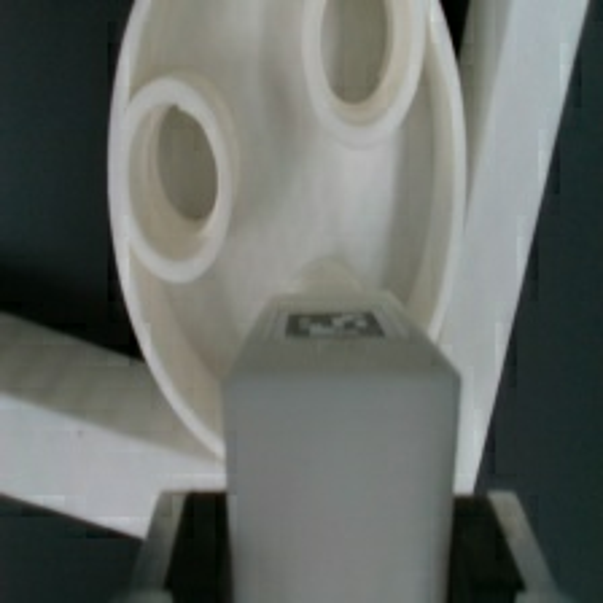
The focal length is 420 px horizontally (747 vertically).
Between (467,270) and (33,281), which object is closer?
(467,270)

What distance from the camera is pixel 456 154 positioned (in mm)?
123

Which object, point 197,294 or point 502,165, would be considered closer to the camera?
point 502,165

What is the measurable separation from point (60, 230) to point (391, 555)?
13.2 cm

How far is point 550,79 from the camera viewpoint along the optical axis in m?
0.119

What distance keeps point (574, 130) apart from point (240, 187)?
11.9 centimetres

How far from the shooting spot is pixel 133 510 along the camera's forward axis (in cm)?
13.9

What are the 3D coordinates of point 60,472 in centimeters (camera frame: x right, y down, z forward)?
(-7.8, 3.1, 13.5)

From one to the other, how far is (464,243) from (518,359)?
5.7 cm

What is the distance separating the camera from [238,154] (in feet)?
0.454

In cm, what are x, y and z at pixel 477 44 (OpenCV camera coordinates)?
(5.3, -4.4, 13.3)

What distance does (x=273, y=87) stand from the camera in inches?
5.46

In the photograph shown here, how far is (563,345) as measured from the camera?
0.167 m

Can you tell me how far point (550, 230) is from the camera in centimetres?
15.8

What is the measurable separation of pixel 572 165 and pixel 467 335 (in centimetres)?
6.1

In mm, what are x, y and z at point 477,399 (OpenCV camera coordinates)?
(55, 19, 137)

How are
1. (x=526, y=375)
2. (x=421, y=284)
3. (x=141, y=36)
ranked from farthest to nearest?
(x=526, y=375) > (x=421, y=284) > (x=141, y=36)

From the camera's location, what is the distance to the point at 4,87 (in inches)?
5.52

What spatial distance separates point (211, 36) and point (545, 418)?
0.151 meters

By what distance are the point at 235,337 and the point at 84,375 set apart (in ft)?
0.168

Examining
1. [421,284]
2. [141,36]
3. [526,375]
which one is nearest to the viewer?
[141,36]

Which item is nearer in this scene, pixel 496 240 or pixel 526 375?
pixel 496 240

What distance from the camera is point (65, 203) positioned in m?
0.148
